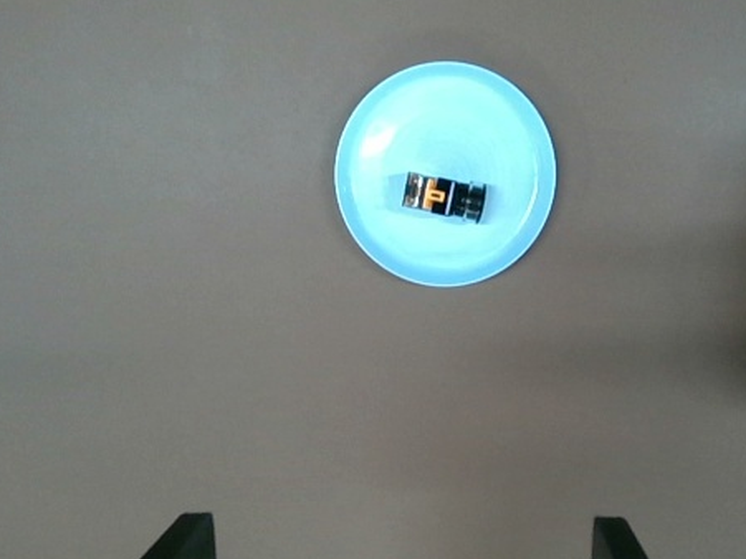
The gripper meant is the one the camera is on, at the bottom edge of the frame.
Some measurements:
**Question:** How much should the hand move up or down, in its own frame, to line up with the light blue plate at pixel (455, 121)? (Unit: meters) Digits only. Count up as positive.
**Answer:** 0.188

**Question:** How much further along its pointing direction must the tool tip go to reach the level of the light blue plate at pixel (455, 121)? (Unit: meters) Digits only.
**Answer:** 0.397

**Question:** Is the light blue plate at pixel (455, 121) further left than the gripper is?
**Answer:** No.

